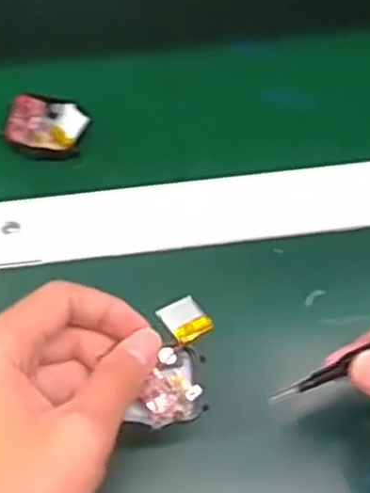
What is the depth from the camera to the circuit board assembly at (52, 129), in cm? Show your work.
Edge pixels: (5, 120), (83, 134)
Physical size across the line of sight ≈ 4.7 cm
Apparent size = sqrt((83 - 5)^2 + (134 - 120)^2) = 79 px
Focal length ≈ 750 px
Distance = focal length * physical size / apparent size = 750 * 4.7 / 79 = 44.6 cm
